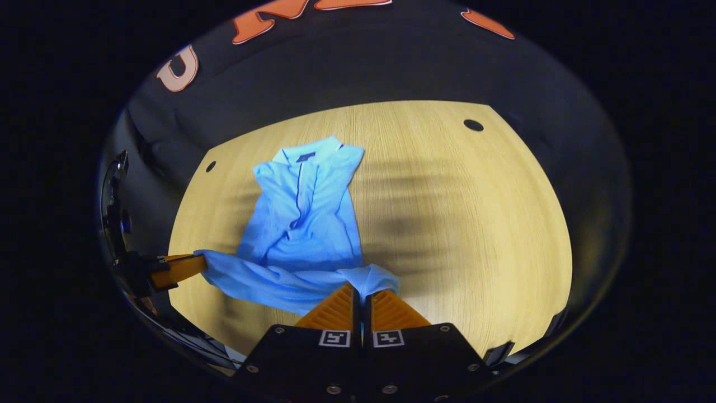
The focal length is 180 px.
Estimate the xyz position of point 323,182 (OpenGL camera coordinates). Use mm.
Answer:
(-60, 46, -300)

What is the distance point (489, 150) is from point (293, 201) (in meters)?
0.402

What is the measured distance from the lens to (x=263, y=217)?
280 millimetres

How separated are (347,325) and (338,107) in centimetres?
55.6

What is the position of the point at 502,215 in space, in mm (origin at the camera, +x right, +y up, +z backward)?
(231, -18, -219)

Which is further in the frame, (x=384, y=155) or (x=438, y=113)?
(x=438, y=113)

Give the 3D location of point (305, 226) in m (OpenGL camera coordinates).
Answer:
(-0.077, -0.034, -0.251)

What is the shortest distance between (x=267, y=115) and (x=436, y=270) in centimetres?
61.9

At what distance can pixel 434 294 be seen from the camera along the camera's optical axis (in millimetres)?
189

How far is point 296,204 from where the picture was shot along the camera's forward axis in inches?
10.17

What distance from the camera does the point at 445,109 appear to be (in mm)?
388

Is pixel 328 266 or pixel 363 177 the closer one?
pixel 328 266

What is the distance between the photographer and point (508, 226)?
20.7 centimetres

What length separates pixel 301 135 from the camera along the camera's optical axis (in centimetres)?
42.1

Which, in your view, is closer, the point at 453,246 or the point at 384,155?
the point at 453,246

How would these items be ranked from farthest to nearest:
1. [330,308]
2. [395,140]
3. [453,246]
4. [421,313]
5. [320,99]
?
[320,99] > [395,140] > [453,246] > [421,313] > [330,308]

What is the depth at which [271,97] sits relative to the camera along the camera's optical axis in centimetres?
37.1

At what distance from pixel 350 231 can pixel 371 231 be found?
3.0 cm

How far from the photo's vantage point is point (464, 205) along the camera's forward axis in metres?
0.243

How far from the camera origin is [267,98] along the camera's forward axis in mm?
373

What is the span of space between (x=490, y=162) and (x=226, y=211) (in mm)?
582

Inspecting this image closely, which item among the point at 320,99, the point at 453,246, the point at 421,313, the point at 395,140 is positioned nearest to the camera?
the point at 421,313

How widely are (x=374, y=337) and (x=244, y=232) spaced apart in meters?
0.324
